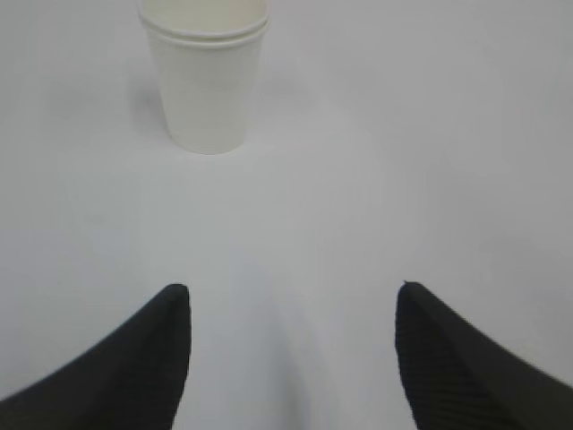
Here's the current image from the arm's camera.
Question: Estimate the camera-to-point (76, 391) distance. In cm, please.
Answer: 7.0

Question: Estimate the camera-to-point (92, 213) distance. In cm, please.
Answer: 24.5

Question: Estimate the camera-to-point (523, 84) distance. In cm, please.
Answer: 40.3

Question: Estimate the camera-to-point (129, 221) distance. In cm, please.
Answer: 24.5

